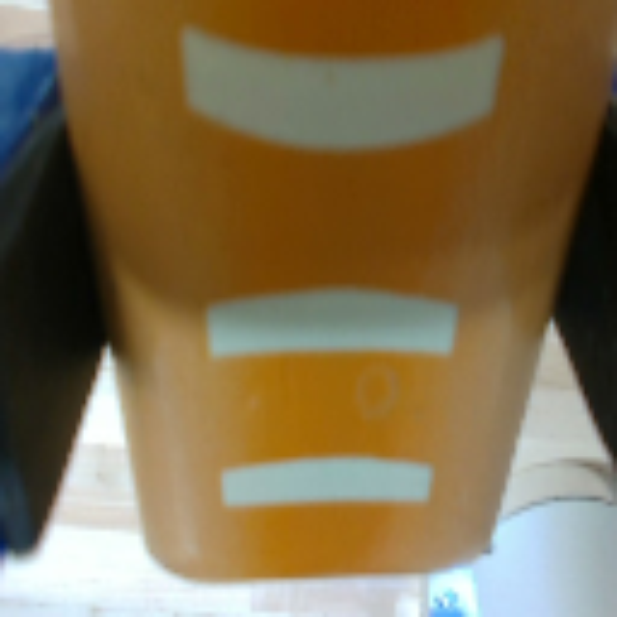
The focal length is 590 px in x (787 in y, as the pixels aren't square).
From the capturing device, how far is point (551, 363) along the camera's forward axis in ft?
1.243

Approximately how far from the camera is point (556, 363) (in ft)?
1.242
